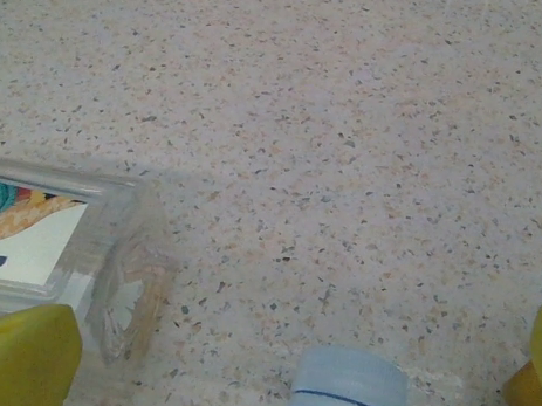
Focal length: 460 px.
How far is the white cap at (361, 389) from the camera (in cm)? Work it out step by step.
Real span ≈ 3.1 cm
Opposite edges: (297, 373), (405, 401)
Span in pixels = sqrt((405 - 297)^2 + (401 - 373)^2) = 112 px
Distance from the camera = focal length * real span / span in pixels = 460 * 3.1 / 112 = 12.7 cm
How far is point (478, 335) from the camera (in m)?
0.169
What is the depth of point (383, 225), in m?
0.197
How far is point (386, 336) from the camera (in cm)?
16.7
